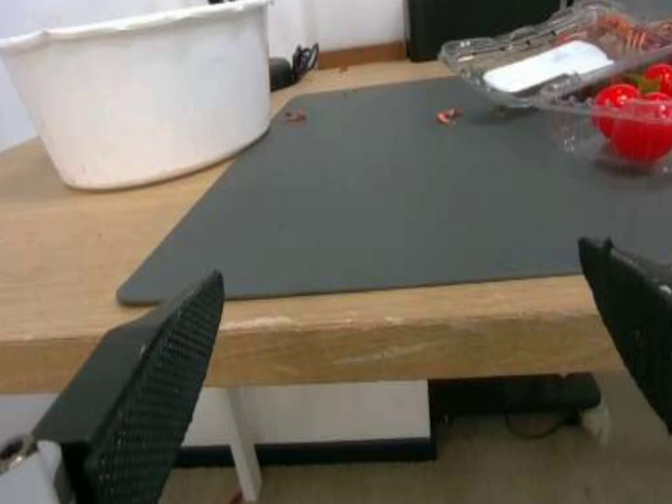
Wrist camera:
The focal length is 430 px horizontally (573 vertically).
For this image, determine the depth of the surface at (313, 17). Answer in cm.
Around 72.7 cm.
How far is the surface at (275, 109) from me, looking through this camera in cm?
Around 51.4 cm.
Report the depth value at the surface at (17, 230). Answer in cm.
Around 31.5 cm.
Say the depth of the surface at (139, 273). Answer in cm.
Around 22.7 cm.
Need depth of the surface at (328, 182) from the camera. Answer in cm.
Around 28.9 cm.
